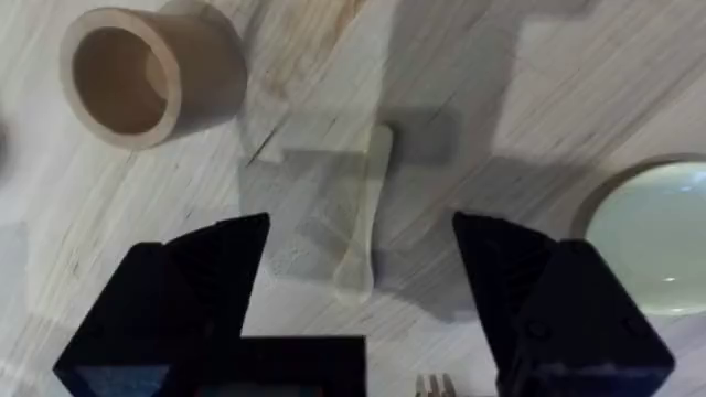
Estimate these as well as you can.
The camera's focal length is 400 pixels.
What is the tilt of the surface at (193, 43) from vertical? 3°.
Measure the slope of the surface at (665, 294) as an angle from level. 20°.
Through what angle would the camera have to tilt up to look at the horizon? 67°.
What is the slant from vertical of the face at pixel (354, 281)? 83°.
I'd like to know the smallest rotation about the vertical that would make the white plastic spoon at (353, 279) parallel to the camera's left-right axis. 85°.
